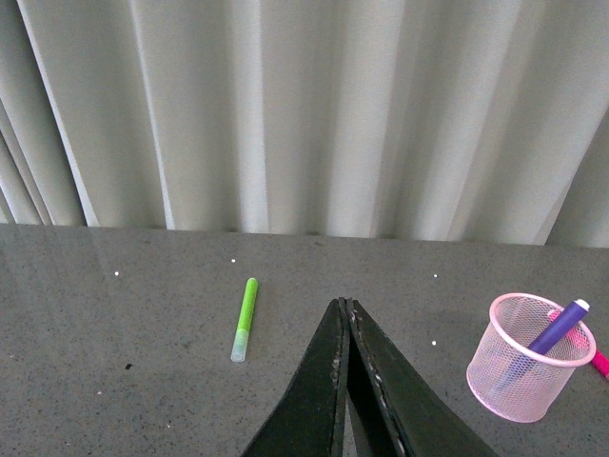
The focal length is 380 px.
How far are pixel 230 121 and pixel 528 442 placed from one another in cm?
54.2

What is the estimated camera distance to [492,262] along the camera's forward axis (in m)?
0.611

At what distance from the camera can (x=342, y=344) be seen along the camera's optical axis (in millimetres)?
79

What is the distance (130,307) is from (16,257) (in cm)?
23.5

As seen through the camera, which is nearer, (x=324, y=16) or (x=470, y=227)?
(x=324, y=16)

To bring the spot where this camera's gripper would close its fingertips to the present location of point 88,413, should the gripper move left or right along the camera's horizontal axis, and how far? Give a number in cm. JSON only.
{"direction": "left", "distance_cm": 21.7}

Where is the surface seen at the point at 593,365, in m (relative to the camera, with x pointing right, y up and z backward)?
(0.338, -0.154, -0.441)

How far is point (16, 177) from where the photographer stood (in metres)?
0.610

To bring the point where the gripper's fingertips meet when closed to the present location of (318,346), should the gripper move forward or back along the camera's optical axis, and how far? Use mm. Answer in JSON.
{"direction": "back", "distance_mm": 24}

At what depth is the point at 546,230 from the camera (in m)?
0.655

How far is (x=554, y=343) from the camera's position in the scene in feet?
1.205

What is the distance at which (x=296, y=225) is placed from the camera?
2.197ft

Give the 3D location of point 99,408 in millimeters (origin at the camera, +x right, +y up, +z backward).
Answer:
(-200, -171, -367)

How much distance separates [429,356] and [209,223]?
42.4cm

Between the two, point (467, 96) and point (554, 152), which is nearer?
point (467, 96)

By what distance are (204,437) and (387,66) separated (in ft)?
1.581

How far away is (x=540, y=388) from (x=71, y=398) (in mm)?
452

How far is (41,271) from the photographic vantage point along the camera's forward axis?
54.7cm

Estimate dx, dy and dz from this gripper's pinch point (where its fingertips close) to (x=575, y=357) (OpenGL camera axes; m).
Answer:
(0.245, -0.094, -0.251)

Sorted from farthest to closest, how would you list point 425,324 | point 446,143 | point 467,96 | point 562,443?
point 446,143, point 467,96, point 425,324, point 562,443

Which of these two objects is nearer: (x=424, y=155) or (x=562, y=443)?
(x=562, y=443)

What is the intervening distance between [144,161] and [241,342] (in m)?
0.360

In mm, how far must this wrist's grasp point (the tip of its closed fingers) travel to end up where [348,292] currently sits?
438

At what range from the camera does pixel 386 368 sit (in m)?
0.072

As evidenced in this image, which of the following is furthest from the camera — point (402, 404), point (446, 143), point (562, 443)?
point (446, 143)

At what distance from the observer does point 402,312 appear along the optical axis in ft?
1.654

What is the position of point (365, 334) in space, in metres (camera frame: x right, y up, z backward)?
(0.013, -0.022, -0.082)
